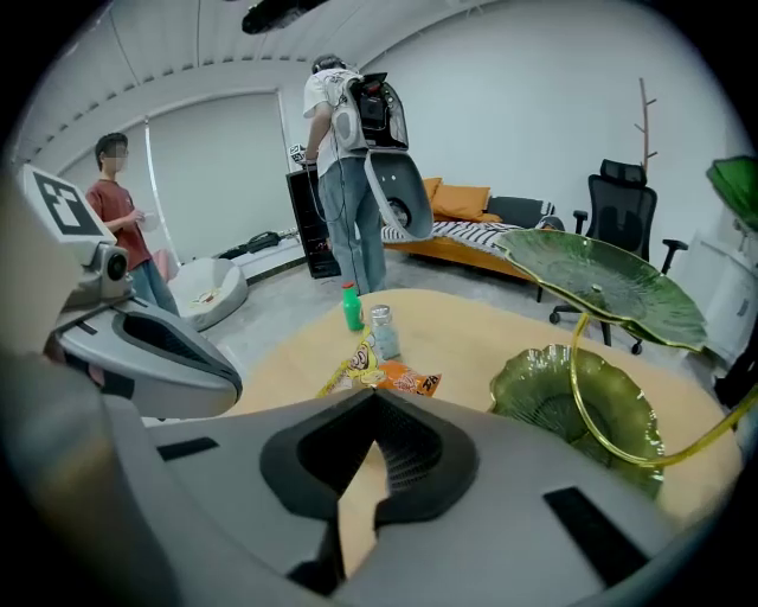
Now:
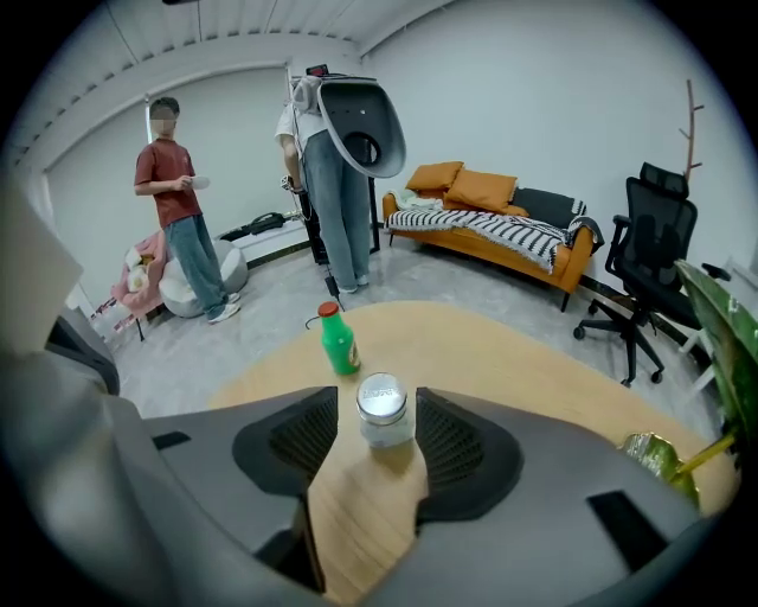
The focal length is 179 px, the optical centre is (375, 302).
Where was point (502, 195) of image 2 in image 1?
[477, 204]
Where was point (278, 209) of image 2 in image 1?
[273, 228]
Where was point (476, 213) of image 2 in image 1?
[455, 223]
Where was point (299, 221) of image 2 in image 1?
[293, 239]
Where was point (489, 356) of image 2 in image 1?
[448, 313]
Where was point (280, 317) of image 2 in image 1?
[283, 326]
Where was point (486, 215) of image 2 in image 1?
[463, 224]
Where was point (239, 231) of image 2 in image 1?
[237, 250]
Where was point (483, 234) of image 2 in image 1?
[460, 241]
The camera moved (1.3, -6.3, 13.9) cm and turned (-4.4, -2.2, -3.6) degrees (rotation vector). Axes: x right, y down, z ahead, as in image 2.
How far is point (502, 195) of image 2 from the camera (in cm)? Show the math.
In image 1: (477, 204)
Lens distortion: too large to triangulate
Estimated depth ≈ 115.1 cm
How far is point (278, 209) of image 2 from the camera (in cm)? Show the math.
In image 1: (273, 228)
Lens distortion: too large to triangulate
Estimated depth ≈ 211.7 cm
